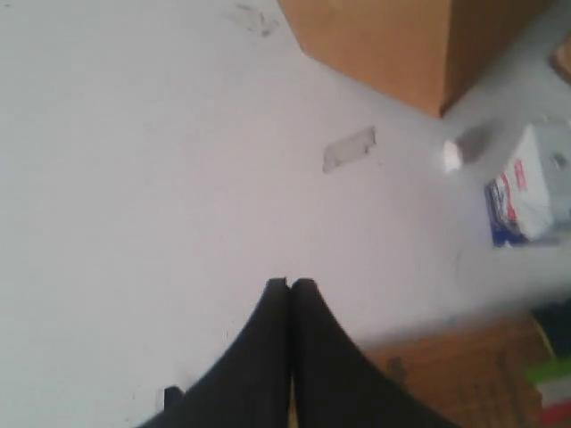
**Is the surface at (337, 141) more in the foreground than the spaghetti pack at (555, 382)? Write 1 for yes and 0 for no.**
0

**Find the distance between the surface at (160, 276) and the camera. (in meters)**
0.362 meters

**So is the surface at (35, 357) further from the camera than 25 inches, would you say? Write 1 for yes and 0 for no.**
0

